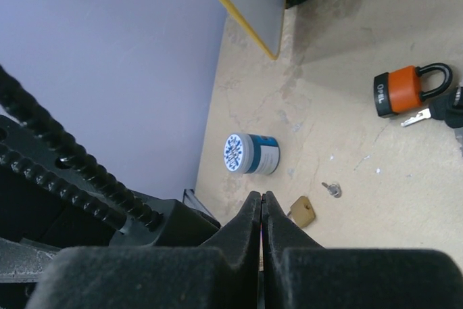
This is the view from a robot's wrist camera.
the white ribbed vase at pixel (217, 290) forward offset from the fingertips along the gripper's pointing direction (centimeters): Not in the image
white-and-blue round jar in view: YES
